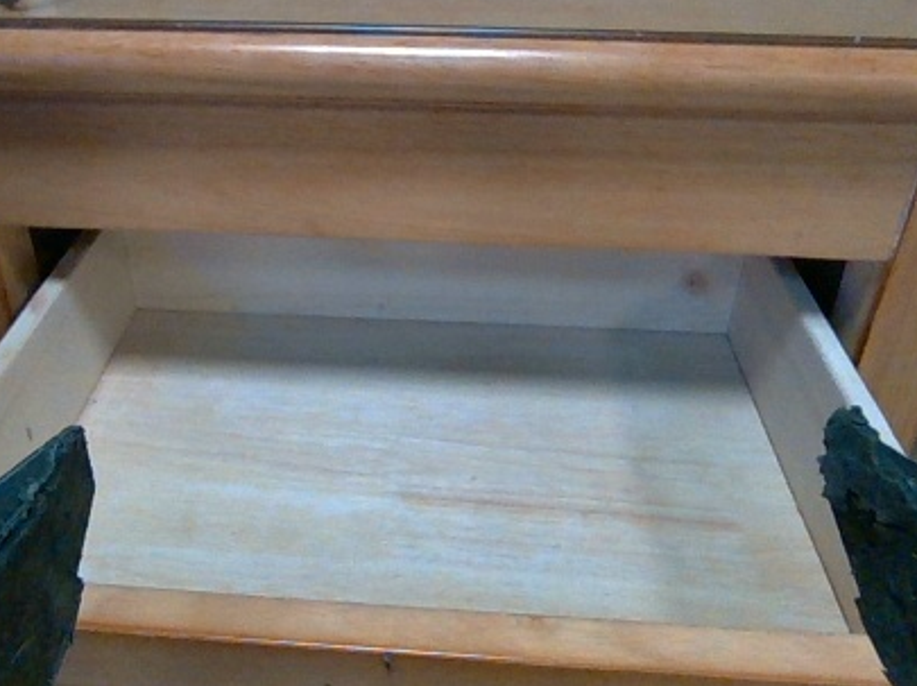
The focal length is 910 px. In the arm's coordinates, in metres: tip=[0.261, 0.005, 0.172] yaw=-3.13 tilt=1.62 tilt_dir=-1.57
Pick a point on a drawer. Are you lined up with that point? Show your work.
Drawer: pixel (438, 632)
Going straight down, the gripper lands: below the image
Offset right in the image ≈ 0.006 m
Offset up in the image ≈ 0.075 m
Image right, in the arm's axes = (cos(yaw), sin(yaw)) = (cos(-3.13), sin(-3.13)) = (-1.000, -0.012)
Image up, in the arm's axes = (-sin(yaw), cos(yaw)) = (0.012, -1.000)
Move = offset right × image right + offset up × image up = 0.006 × (-1.000, -0.012) + 0.075 × (0.012, -1.000) = (-0.005, -0.075) m
Goal = tip + move = (0.261, 0.005) + (-0.005, -0.075) = (0.256, -0.070) m
Distance to move = √((-0.005)² + (-0.075)²) = 0.075 m
Lined up (within 0.02 m)? 0.075 ≥ 0.02, so no
